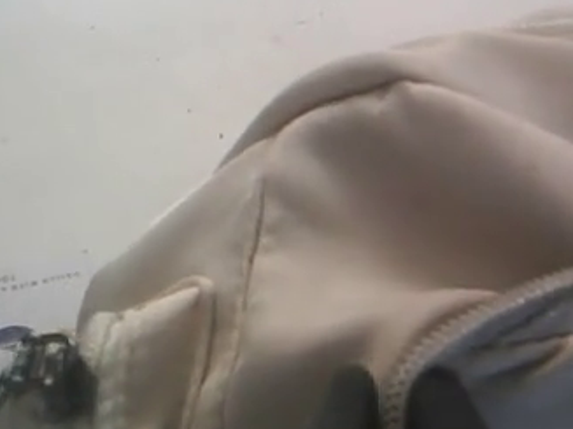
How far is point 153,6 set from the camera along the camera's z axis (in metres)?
0.384

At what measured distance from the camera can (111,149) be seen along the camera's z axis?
34.6 cm

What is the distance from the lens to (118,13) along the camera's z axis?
379 mm

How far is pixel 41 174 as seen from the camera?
13.28 inches

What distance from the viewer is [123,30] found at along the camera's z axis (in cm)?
37.5

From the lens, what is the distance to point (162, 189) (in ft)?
1.112

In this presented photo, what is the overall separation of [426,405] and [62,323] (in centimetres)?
22.5

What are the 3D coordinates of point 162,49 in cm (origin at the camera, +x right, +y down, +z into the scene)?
(-5.2, -7.0, 37.3)

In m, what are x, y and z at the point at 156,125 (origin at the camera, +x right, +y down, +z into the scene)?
(-0.051, -0.036, 0.354)

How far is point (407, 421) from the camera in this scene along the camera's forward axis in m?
0.101

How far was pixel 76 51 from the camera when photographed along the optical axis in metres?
0.367

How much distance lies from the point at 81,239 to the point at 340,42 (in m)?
0.144

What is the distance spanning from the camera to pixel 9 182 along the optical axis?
33.4 centimetres

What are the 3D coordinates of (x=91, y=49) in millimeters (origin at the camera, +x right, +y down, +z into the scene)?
(-79, -68, 368)
